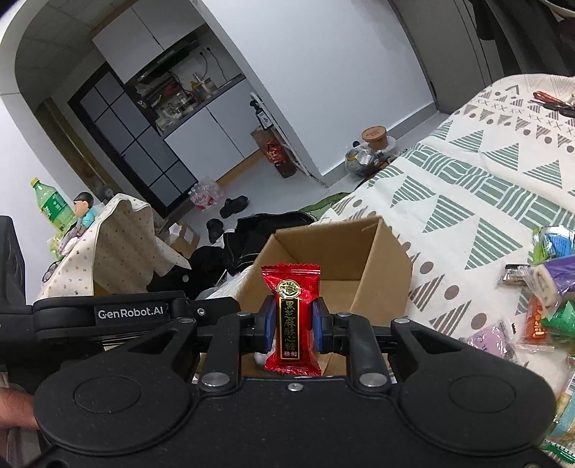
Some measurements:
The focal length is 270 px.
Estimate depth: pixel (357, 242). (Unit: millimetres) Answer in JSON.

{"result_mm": 276}

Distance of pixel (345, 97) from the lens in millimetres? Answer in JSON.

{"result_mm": 1248}

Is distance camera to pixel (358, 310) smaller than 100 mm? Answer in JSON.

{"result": false}

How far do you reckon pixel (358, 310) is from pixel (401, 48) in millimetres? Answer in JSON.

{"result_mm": 1602}

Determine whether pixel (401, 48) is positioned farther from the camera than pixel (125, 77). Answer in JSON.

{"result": false}

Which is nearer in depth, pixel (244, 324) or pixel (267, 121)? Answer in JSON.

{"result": "pixel (244, 324)"}

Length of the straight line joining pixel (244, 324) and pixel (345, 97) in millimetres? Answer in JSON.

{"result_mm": 1409}

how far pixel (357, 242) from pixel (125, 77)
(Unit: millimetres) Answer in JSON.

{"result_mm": 2674}

